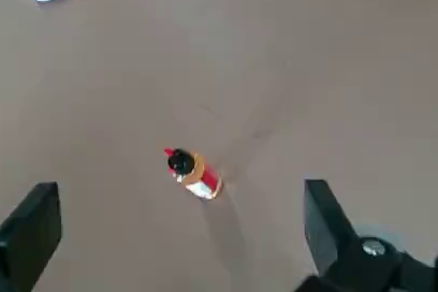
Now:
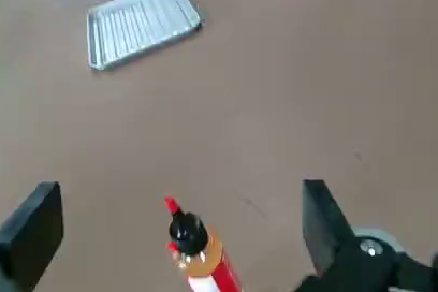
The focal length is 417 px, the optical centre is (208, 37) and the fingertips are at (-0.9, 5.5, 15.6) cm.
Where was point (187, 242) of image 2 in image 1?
[182, 169]
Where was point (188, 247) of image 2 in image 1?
[183, 170]
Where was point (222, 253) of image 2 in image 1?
[205, 166]
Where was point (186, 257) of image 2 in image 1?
[182, 176]
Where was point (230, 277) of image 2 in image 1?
[211, 176]
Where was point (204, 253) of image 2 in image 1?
[194, 169]
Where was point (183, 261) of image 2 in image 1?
[180, 178]
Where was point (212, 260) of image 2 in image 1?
[199, 171]
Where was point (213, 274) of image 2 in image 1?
[201, 178]
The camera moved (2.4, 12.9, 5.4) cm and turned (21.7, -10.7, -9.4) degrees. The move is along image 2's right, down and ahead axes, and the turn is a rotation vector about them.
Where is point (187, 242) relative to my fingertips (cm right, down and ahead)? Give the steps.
Match in image 1: (182, 169)
Lens distortion: small
With the camera's turn undone = (182, 169) rotated by (-21.7, 10.7, 9.4) degrees = (222, 377)
Disparity in y = 377 - 242 = 135 px
Pixels from centre = 377 - 37 = 340 px
Depth = (focal length * move down - pixels from centre * move ahead) / disparity = (417 * 12.9 - 340 * 5.4) / 135 = (5379.3 - 1836) / 135 = 3543.3 / 135 = 26.2 cm
Right of the camera = (x - centre x) * depth / focal length = (187 - 208) * 26.2 / 417 = -1.3 cm
Down from the camera = (y - centre y) * depth / focal length = (242 - 37) * 26.2 / 417 = 12.9 cm
From the fingertips = (right, down, depth) - fingertips = (-1.3, 12.9, 26.2) - (-0.9, 5.5, 15.6) = (-0.4, 7.4, 10.6) cm
Would closing now pinch that exact spot? no
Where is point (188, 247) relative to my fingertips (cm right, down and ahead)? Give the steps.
Match in image 1: (183, 170)
Lens distortion: small
With the camera's turn undone = (183, 170) rotated by (-21.7, 10.7, 9.4) degrees = (223, 378)
Disparity in y = 378 - 247 = 131 px
Pixels from centre = 378 - 37 = 341 px
Depth = (focal length * move down - pixels from centre * move ahead) / disparity = (417 * 12.9 - 341 * 5.4) / 131 = (5379.3 - 1841.4) / 131 = 3537.9 / 131 = 27.0 cm
Right of the camera = (x - centre x) * depth / focal length = (188 - 208) * 27.0 / 417 = -1.3 cm
Down from the camera = (y - centre y) * depth / focal length = (247 - 37) * 27.0 / 417 = 13.6 cm
From the fingertips = (right, down, depth) - fingertips = (-1.3, 13.6, 27.0) - (-0.9, 5.5, 15.6) = (-0.4, 8.1, 11.4) cm
Would closing now pinch that exact spot? no
